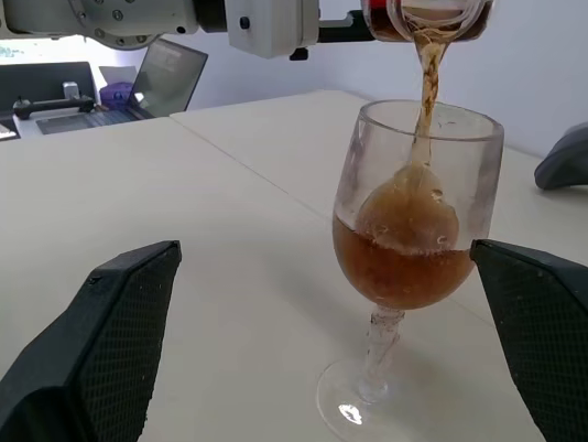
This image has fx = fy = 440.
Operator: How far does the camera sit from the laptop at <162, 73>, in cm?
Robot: The camera is 99 centimeters from the laptop at <162, 73>.
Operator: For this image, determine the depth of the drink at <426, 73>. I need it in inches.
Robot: Depth: 7 inches.
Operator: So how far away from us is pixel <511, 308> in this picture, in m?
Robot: Around 0.09 meters.
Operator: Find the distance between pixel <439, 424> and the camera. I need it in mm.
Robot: Its depth is about 237 millimeters.
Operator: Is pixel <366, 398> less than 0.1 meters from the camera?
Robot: no
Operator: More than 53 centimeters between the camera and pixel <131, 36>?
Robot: no
